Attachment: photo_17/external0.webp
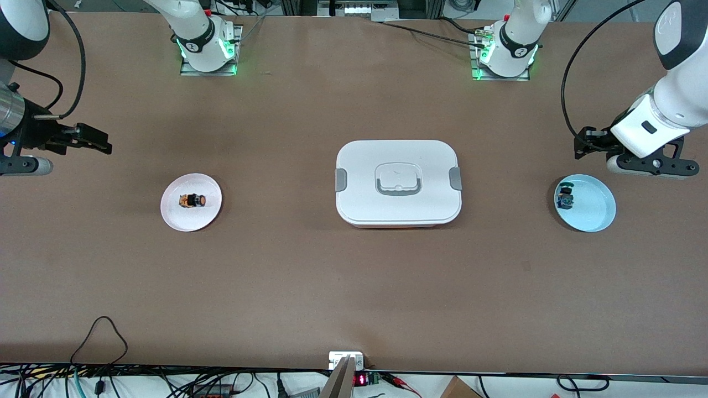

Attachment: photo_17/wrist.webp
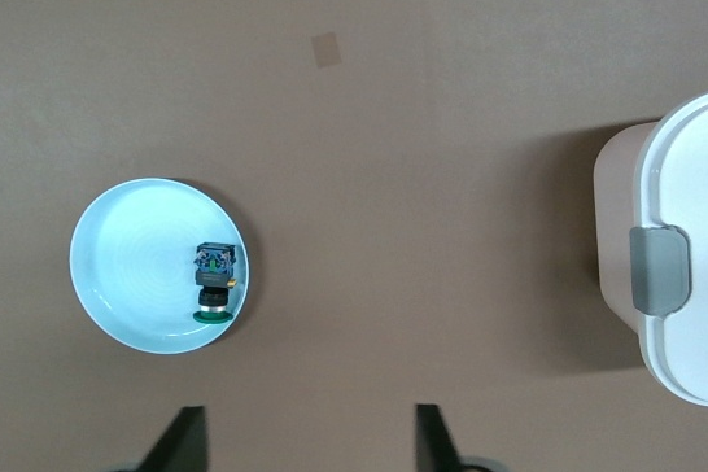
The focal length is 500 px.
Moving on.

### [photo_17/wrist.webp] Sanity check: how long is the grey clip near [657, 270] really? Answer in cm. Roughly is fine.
About 7 cm.

